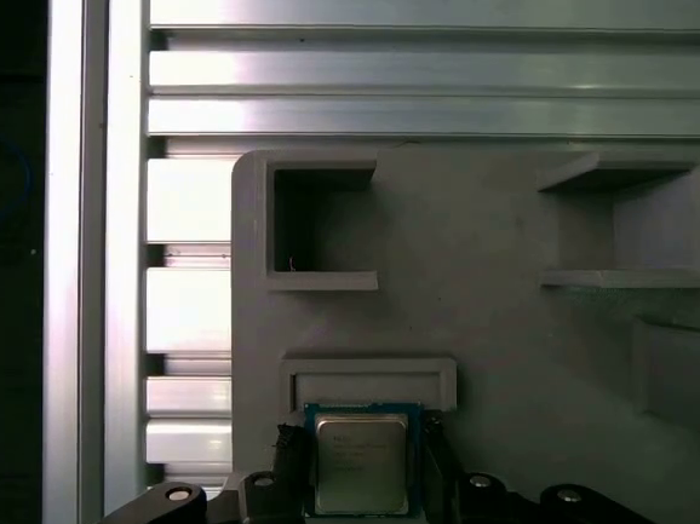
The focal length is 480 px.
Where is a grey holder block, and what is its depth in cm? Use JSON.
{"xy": [637, 213], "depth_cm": 15.4}
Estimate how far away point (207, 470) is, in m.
0.174
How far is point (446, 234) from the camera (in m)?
0.169
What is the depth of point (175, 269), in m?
0.175
